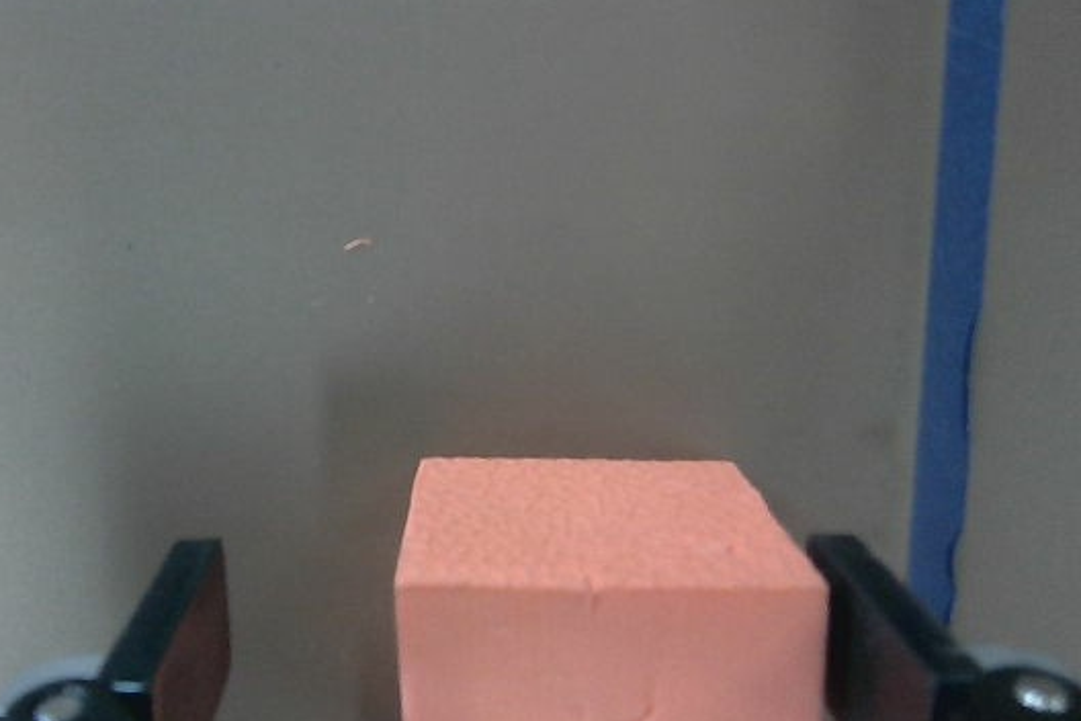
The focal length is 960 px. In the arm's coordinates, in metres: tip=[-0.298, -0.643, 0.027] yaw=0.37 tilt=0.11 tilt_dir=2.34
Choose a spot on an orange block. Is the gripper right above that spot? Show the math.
Orange block: pixel (615, 621)
Spot straight below the gripper: (511, 565)
Offset right in the picture ≈ 0.013 m
Offset up in the picture ≈ 0.003 m
Picture right, in the arm's axes = (cos(yaw), sin(yaw)) = (cos(0.37), sin(0.37)) = (0.932, 0.362)
Picture up, in the arm's axes = (-sin(yaw), cos(yaw)) = (-0.362, 0.932)
Move = offset right * picture right + offset up * picture up = 0.013 * (0.932, 0.362) + 0.003 * (-0.362, 0.932) = (0.011, 0.008) m
Goal = tip + move = (-0.298, -0.643) + (0.011, 0.008) = (-0.287, -0.635) m
Length of the move = sqrt(0.011^2 + 0.008^2) = 0.014 m
Lined up (within 0.02 m)? 0.014 < 0.02, so yes
